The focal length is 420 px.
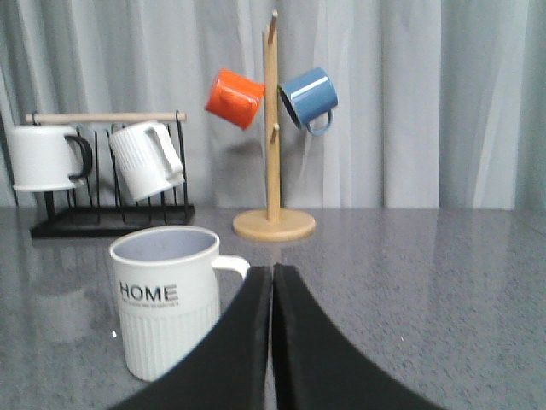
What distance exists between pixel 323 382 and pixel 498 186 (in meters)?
0.762

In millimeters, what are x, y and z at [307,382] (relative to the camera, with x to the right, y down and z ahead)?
(6, 28, 63)

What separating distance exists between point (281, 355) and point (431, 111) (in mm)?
693

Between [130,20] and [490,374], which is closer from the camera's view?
[490,374]

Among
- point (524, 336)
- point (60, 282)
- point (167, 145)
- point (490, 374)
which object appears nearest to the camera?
point (490, 374)

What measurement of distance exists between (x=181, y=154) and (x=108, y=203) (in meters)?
0.178

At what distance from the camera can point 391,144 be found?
2.393 feet

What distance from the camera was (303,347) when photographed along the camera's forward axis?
7.4 cm

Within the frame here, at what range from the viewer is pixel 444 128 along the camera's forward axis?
0.725 metres

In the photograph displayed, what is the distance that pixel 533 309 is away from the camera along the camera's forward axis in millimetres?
413

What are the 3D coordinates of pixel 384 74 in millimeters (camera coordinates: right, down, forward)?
(192, -202, 711)

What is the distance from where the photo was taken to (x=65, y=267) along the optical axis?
52.0 cm

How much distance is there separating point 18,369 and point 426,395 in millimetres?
311

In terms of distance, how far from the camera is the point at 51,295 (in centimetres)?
45.3

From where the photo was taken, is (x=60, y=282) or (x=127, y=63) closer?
(x=60, y=282)

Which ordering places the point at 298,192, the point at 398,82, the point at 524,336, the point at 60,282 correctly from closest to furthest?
the point at 524,336
the point at 60,282
the point at 398,82
the point at 298,192

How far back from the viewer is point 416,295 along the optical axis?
447mm

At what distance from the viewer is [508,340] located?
36.5 centimetres

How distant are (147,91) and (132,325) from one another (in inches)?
20.77

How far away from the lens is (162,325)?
30.2 centimetres

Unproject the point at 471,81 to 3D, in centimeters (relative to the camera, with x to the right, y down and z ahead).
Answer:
(32.6, -18.4, 68.7)

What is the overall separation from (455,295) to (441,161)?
350mm

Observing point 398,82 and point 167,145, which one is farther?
point 398,82
